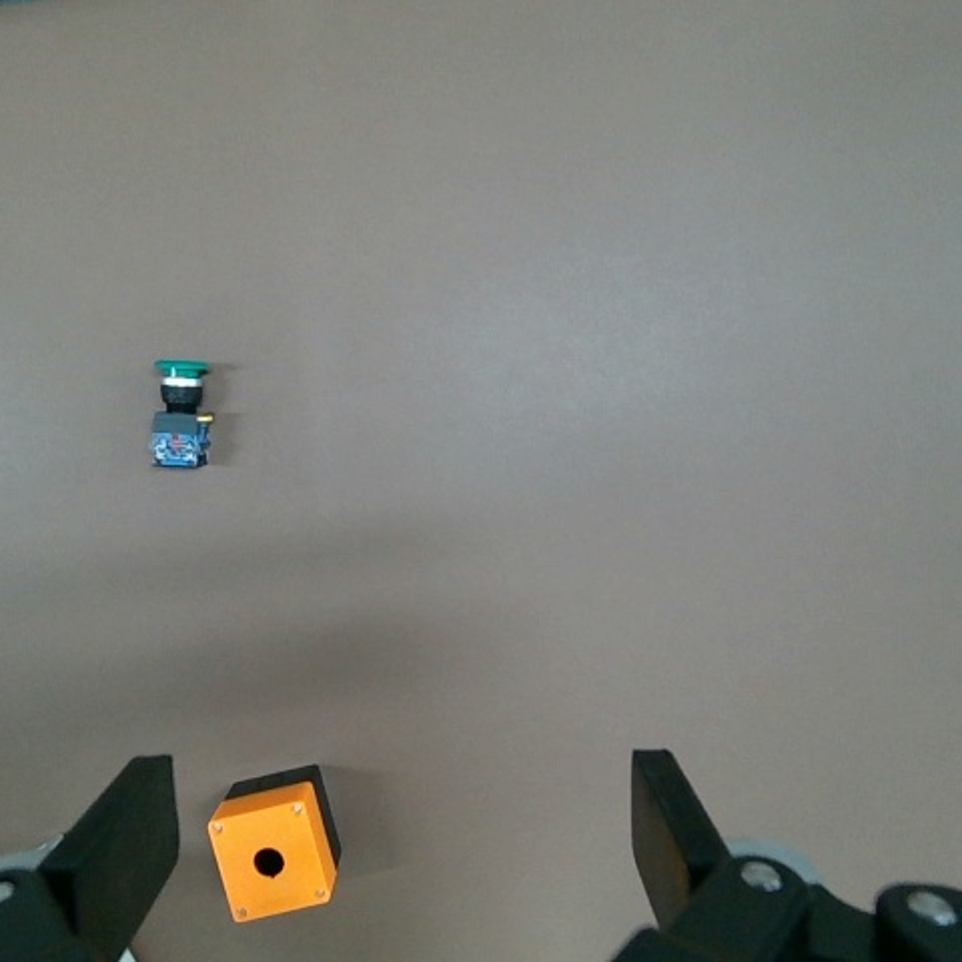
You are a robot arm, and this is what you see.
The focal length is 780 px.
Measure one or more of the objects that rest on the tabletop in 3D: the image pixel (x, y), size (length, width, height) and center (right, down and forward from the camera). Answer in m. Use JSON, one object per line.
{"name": "orange and black box", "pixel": [275, 842], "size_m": [0.085, 0.080, 0.061], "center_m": [-0.148, 0.265, 0.572]}

